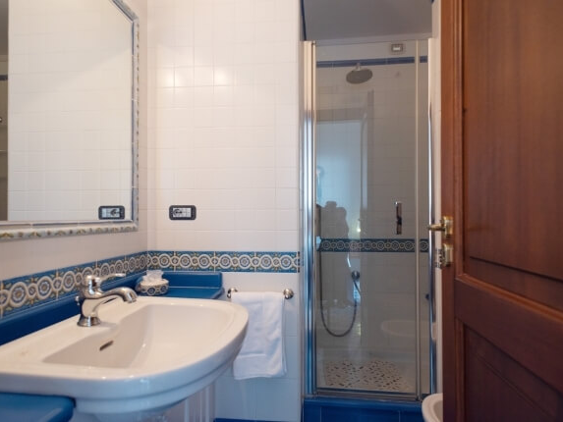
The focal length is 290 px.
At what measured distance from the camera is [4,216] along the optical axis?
79 centimetres

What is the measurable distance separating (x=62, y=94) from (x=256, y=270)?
106cm

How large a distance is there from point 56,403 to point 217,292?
34.3 inches

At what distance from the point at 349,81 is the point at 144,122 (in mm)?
1448

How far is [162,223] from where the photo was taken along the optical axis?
4.92 feet

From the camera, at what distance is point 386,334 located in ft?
7.05

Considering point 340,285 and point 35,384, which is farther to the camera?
point 340,285

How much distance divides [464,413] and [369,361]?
1425mm

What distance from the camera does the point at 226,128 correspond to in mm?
1475

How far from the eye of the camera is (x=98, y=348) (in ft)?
2.56

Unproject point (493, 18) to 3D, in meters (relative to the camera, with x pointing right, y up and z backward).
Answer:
(0.45, 0.41, -0.64)

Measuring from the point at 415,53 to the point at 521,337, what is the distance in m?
1.90

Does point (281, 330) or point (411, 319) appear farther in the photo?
point (411, 319)

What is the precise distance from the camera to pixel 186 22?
4.91 ft

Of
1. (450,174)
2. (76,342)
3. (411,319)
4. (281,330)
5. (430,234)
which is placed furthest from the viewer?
(411,319)

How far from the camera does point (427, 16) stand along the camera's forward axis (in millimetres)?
1962

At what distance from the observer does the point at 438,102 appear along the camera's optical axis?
161cm

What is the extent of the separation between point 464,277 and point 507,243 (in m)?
0.21

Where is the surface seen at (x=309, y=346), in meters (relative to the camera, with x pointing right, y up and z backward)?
(0.16, -0.78, -1.69)

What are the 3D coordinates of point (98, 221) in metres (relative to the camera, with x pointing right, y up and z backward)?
(-0.72, -0.04, -1.14)

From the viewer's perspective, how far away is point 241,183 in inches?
57.9

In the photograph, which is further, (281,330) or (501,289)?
(281,330)

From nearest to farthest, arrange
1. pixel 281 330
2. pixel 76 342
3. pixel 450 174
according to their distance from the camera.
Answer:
pixel 76 342 < pixel 450 174 < pixel 281 330
